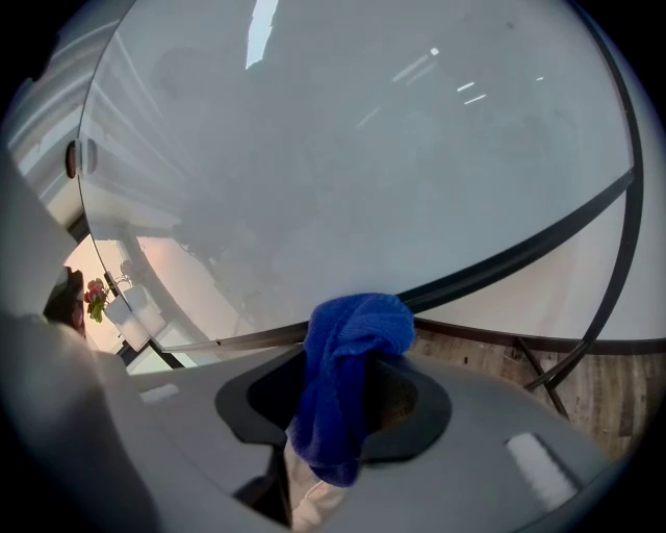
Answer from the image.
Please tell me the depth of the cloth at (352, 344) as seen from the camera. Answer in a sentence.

The cloth at (352, 344) lies at roughly 0.080 meters from the camera.

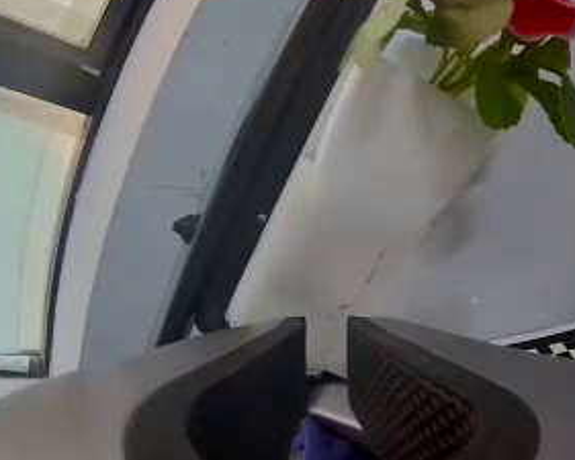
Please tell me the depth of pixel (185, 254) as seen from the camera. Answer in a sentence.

Pixel (185, 254) lies at roughly 0.217 meters from the camera.

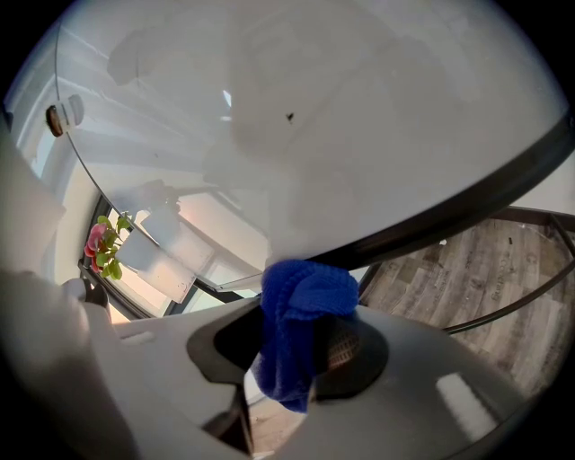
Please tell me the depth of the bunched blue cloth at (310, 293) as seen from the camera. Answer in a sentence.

The bunched blue cloth at (310, 293) lies at roughly 0.073 meters from the camera.

